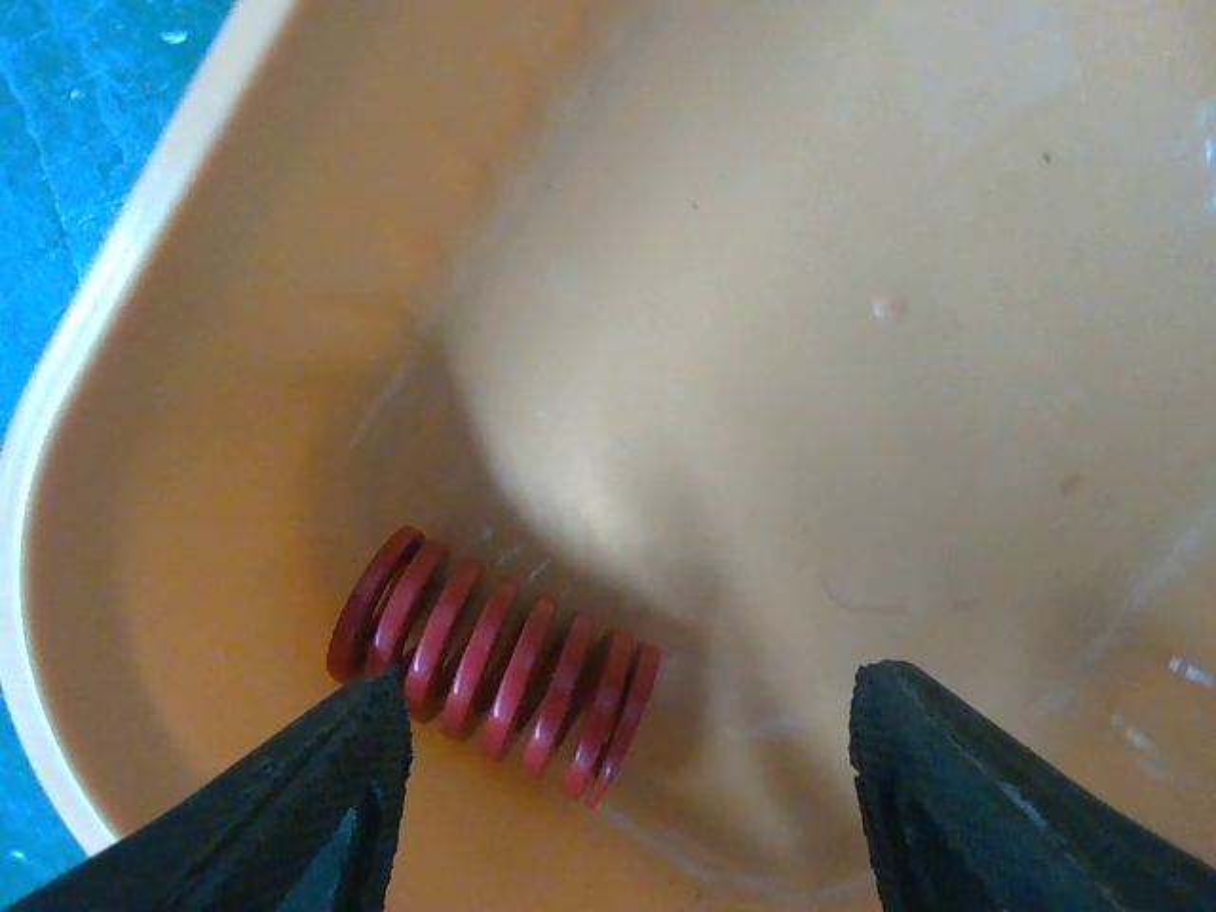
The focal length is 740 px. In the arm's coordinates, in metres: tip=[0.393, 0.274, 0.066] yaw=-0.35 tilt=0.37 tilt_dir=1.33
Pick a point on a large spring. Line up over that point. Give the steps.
Large spring: pixel (525, 679)
Going straight down, the gripper lands at: (624, 598)
Gap right in the image: about -0.016 m
Gap up in the image: about -0.009 m
Image right, in the arm's axes = (cos(yaw), sin(yaw)) = (cos(-0.35), sin(-0.35)) = (0.939, -0.343)
Image up, in the arm's axes = (-sin(yaw), cos(yaw)) = (0.343, 0.939)
Move = gap right * image right + gap up * image up = -0.016 * (0.939, -0.343) + (-0.009) * (0.343, 0.939) = (-0.018, -0.003) m
Goal = tip + move = (0.393, 0.274) + (-0.018, -0.003) = (0.375, 0.271) m
Distance to move = sqrt((-0.018)^2 + (-0.003)^2) = 0.018 m
Lined up already (within 0.02 m)? 0.018 < 0.02, so yes
